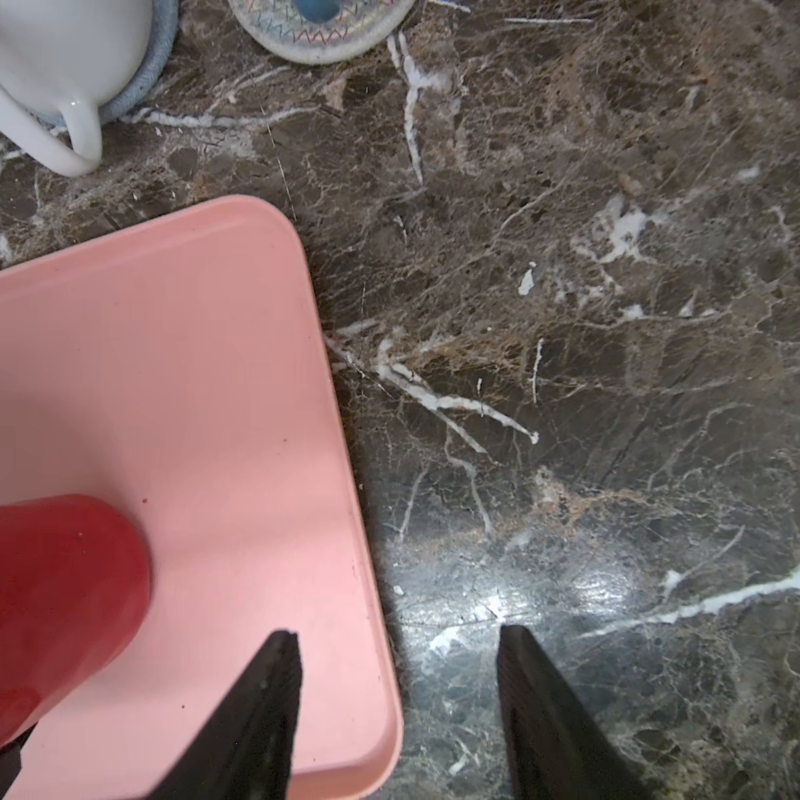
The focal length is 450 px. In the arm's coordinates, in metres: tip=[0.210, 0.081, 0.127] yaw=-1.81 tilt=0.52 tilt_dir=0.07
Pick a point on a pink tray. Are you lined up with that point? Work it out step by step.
Pink tray: at (107, 361)
Where the gripper would land: (439, 516)
Gap right in the picture ≈ -0.172 m
Gap up in the picture ≈ 0.071 m
Picture right, in the arm's axes = (cos(yaw), sin(yaw)) = (cos(-1.81), sin(-1.81)) = (-0.237, -0.972)
Picture up, in the arm's axes = (-sin(yaw), cos(yaw)) = (0.972, -0.237)
Move = gap right × picture right + gap up × picture up = -0.172 × (-0.237, -0.972) + 0.071 × (0.972, -0.237) = (0.110, 0.150) m
Goal = tip + move = (0.210, 0.081) + (0.110, 0.150) = (0.320, 0.231) m
Length of the move = √(0.110² + 0.150²) = 0.186 m
Lined up (within 0.02 m)? 0.186 ≥ 0.02, so no
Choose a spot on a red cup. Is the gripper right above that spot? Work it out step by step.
Red cup: at (39, 582)
Where the gripper would land: (439, 516)
Gap right in the picture ≈ -0.142 m
Gap up in the picture ≈ -0.012 m
Picture right, in the arm's axes = (cos(yaw), sin(yaw)) = (cos(-1.81), sin(-1.81)) = (-0.237, -0.972)
Picture up, in the arm's axes = (-sin(yaw), cos(yaw)) = (0.972, -0.237)
Move = gap right × picture right + gap up × picture up = -0.142 × (-0.237, -0.972) + (-0.012) × (0.972, -0.237) = (0.022, 0.141) m
Goal = tip + move = (0.210, 0.081) + (0.022, 0.141) = (0.232, 0.222) m
Length of the move = √(0.022² + 0.141²) = 0.143 m
Lined up (within 0.02 m)? 0.143 ≥ 0.02, so no
